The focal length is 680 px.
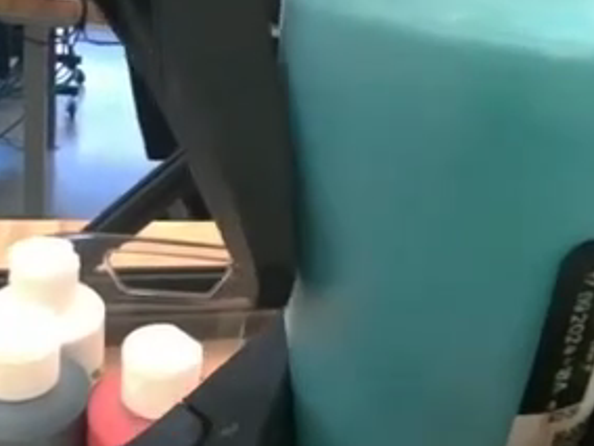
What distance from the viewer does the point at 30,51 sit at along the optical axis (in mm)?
1633

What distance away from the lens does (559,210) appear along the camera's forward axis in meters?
0.060

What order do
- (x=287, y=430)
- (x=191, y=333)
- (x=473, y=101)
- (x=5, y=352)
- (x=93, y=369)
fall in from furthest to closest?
(x=191, y=333)
(x=93, y=369)
(x=5, y=352)
(x=287, y=430)
(x=473, y=101)

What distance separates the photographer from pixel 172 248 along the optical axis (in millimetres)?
603

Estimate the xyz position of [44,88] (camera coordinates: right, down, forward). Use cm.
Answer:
(-61.6, -32.8, 168.7)

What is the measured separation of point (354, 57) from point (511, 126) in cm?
1.5

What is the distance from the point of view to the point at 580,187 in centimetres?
5.9

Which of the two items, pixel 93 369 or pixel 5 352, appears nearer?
pixel 5 352

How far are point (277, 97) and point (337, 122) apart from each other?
0.011 metres

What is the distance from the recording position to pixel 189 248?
0.608 meters

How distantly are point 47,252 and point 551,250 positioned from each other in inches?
10.12

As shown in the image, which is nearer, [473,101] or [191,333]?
[473,101]

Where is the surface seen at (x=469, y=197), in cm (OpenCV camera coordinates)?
(1.6, -0.2, 6.1)

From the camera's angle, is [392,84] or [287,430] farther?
[287,430]

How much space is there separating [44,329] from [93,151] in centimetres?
257.1

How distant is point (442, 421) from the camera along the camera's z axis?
0.071m

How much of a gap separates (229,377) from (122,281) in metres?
0.472

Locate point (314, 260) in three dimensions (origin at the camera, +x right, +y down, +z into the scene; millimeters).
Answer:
(2, 4, 74)

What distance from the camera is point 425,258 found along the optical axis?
65mm

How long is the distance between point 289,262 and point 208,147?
0.015 m

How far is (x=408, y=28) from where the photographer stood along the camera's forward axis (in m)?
0.057

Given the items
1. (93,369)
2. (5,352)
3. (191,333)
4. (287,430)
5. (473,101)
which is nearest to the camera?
(473,101)

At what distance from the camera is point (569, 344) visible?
0.067 m
